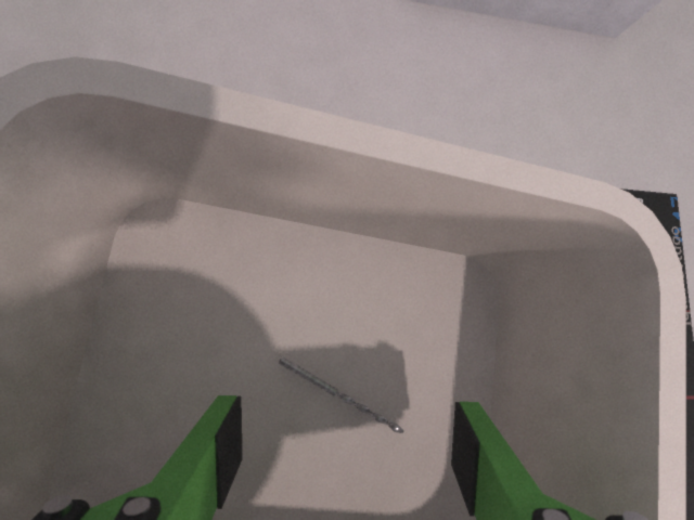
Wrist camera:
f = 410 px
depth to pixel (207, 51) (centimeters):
85
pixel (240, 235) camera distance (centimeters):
16
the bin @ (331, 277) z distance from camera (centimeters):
17
